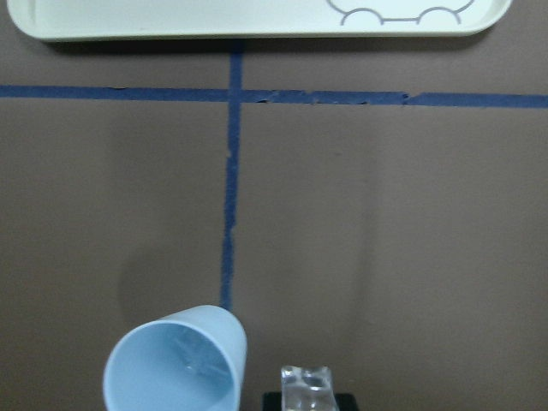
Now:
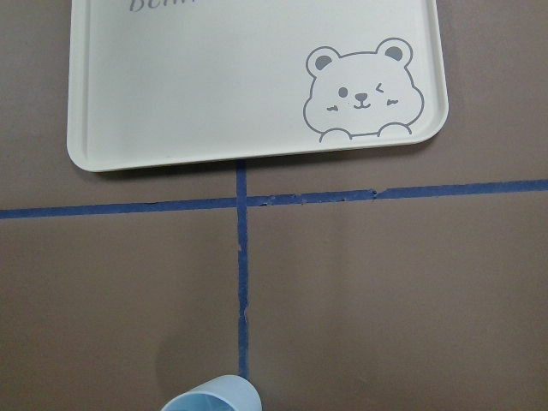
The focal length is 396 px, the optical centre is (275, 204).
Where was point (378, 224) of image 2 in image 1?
[406, 137]
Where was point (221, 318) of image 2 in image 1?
[201, 238]
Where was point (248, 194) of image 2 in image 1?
[244, 87]
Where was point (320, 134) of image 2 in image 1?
[343, 15]
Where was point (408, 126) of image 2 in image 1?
[457, 13]
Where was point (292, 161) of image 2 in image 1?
[304, 47]
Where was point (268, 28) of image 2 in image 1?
out of view
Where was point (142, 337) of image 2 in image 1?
[102, 254]
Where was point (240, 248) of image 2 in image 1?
[229, 154]
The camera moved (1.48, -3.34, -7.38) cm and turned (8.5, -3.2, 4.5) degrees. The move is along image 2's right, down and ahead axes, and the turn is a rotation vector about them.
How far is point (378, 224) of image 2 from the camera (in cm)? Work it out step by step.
Same point in image 1: (406, 137)
Lens distortion: small
Corrected for the turn = (406, 137) rotated by (-8.5, 3.2, -4.5) degrees = (425, 185)
Disparity in x = 425 − 378 = 47 px
Pixels from centre = 425 − 275 = 150 px
Depth = (focal length × move right − pixels from centre × move ahead) ÷ disparity = (396 × 1.48 − 150 × (-7.38)) ÷ 47 = (586.08 − (-1107)) ÷ 47 = 1693.08 ÷ 47 = 36.0 cm
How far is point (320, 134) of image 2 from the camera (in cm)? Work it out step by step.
Same point in image 1: (343, 15)
Lens distortion: small
Corrected for the turn = (343, 15) rotated by (-8.5, 3.2, -4.5) degrees = (349, 76)
Disparity in y = 76 − 134 = -58 px
Pixels from centre = 76 − 204 = -128 px
Depth = (focal length × move down − pixels from centre × move ahead) ÷ disparity = (396 × (-3.34) − (-128) × (-7.38)) ÷ (-58) = (-1322.64 − 944.64) ÷ (-58) = -2267.28 ÷ (-58) = 39.1 cm
